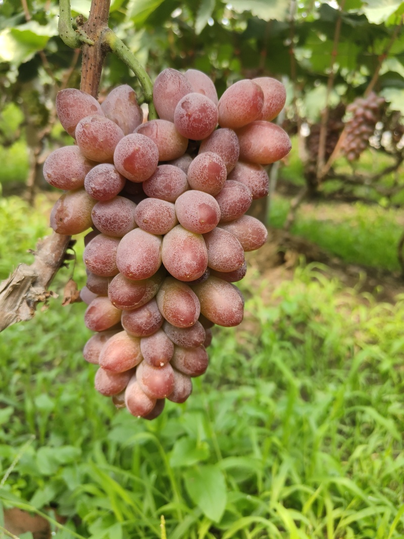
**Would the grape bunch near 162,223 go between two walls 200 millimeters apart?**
yes

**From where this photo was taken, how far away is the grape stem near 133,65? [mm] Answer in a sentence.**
From the viewpoint of this photo, the grape stem near 133,65 is 325 millimeters away.

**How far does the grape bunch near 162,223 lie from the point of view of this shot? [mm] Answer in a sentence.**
The grape bunch near 162,223 lies at roughly 322 millimeters from the camera.

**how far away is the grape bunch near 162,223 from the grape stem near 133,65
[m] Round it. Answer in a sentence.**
The grape stem near 133,65 and the grape bunch near 162,223 are 0.10 meters apart.

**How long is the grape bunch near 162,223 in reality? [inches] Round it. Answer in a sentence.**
The span of the grape bunch near 162,223 along its longest direction is 9 inches.

